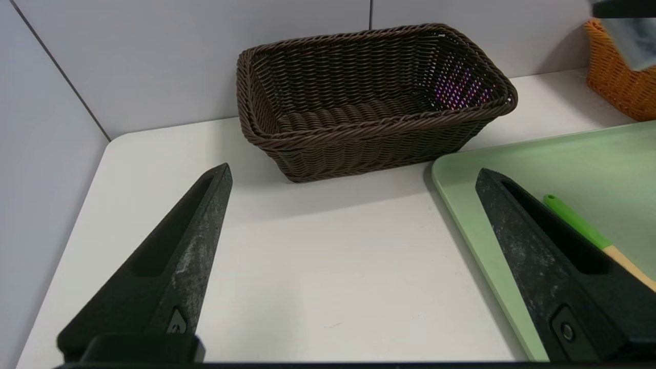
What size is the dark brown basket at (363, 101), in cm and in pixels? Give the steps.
Actual size ≈ 29.8 cm
Edges: (240, 119), (508, 79)
Size in pixels = √((508 − 240)² + (119 − 79)²) = 271 px
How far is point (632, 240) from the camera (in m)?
0.334
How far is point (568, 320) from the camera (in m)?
0.076
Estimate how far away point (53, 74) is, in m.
0.398
